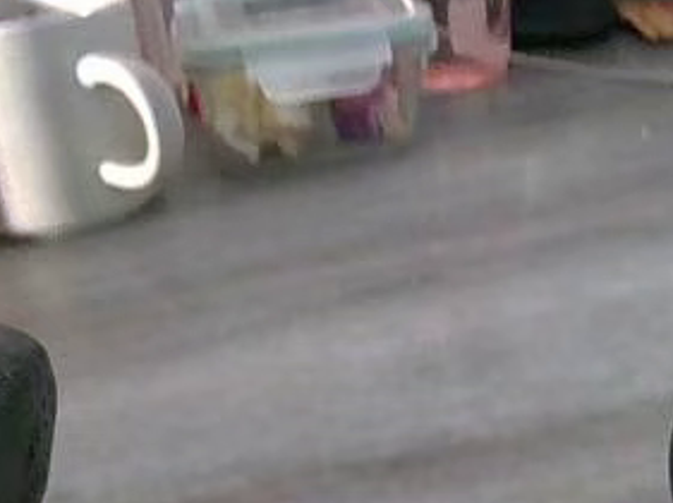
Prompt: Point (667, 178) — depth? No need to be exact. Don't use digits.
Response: three hundred eighty-one millimetres

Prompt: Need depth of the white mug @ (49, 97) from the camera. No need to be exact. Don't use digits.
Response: three hundred fifty-nine millimetres

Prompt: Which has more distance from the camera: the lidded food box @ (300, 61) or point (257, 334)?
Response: the lidded food box @ (300, 61)

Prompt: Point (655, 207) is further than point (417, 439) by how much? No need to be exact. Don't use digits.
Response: one hundred eighteen millimetres

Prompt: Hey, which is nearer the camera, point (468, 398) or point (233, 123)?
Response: point (468, 398)

